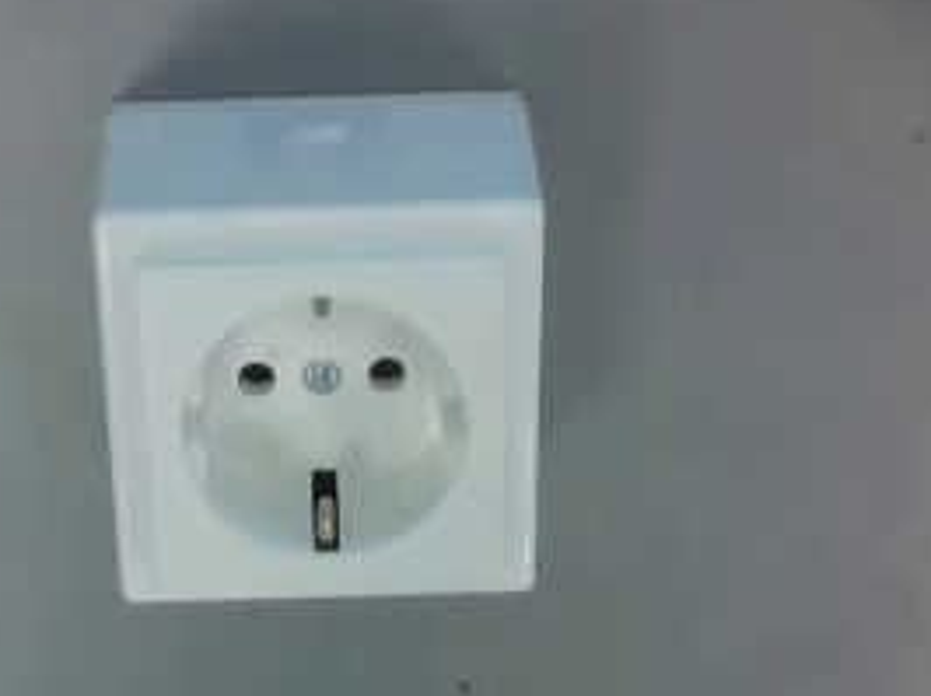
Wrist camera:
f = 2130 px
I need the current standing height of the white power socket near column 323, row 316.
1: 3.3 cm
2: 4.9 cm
2
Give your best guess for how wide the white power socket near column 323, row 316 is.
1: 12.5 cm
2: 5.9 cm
2
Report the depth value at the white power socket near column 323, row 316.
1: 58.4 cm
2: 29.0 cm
2
